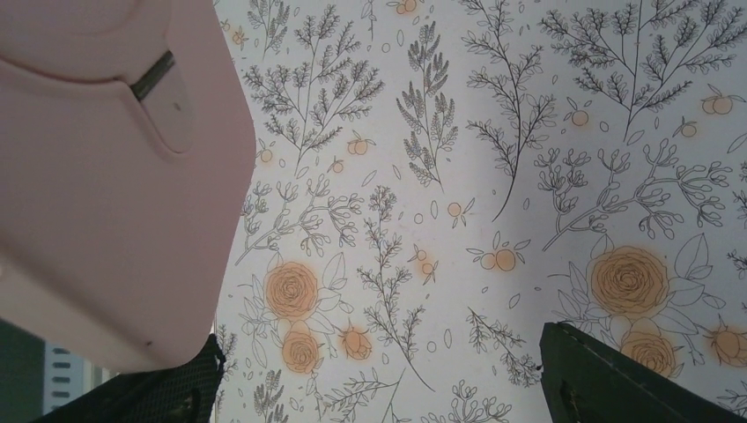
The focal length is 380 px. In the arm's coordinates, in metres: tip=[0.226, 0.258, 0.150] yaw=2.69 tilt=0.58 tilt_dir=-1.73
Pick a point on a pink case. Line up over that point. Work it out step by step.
Pink case: at (106, 176)
Going straight down, the gripper lands at: (429, 295)
Offset right in the picture ~ -0.033 m
Offset up in the picture ~ 0.035 m
Picture right, in the arm's axes = (cos(yaw), sin(yaw)) = (cos(2.69), sin(2.69)) = (-0.900, 0.436)
Picture up, in the arm's axes = (-sin(yaw), cos(yaw)) = (-0.436, -0.900)
Move = offset right * picture right + offset up * picture up = -0.033 * (-0.900, 0.436) + 0.035 * (-0.436, -0.900) = (0.014, -0.046) m
Target = tip + move = (0.226, 0.258) + (0.014, -0.046) = (0.240, 0.212) m
Length of the move = sqrt(0.014**2 + (-0.046)**2) = 0.048 m
Lined up before moving (within 0.02 m)? 0.048 >= 0.02, so no
